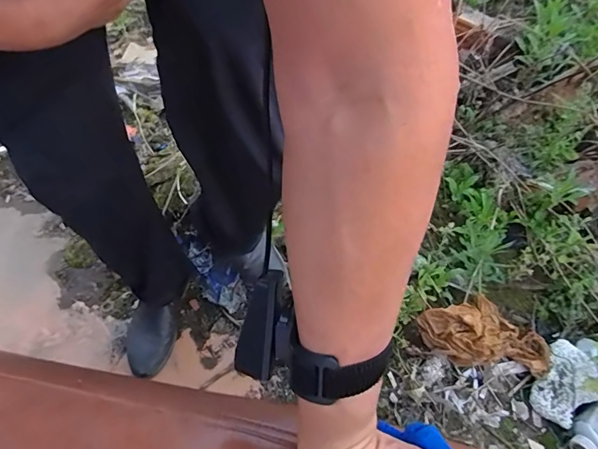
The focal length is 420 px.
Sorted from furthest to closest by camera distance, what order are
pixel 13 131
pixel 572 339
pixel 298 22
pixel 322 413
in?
pixel 572 339, pixel 13 131, pixel 322 413, pixel 298 22

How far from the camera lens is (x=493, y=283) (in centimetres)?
100.1

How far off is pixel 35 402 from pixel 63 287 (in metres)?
0.811

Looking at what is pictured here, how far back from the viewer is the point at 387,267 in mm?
216

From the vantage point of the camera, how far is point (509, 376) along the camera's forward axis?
85.7cm

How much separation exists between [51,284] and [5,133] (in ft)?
2.103

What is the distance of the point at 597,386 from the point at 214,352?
2.497 ft

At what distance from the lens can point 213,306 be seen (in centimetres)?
97.9

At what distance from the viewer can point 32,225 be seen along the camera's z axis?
115.7cm

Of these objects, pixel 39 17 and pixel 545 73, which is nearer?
pixel 39 17

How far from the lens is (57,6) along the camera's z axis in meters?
0.302

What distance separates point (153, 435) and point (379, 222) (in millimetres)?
223

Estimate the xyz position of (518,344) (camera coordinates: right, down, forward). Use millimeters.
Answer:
(464, 254, 884)

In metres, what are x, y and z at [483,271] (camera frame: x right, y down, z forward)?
(0.428, 0.109, 0.969)

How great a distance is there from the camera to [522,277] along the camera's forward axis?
3.279ft

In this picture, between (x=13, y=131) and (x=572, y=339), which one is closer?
(x=13, y=131)

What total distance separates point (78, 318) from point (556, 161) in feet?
4.282

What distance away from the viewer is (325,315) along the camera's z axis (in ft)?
0.746

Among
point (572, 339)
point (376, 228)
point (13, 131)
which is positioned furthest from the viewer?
point (572, 339)

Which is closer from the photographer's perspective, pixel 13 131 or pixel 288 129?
pixel 288 129

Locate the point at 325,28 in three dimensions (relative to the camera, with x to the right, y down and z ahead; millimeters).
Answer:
(10, -74, 157)

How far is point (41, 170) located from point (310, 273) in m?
0.448

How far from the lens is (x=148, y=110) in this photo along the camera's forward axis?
127.1 cm
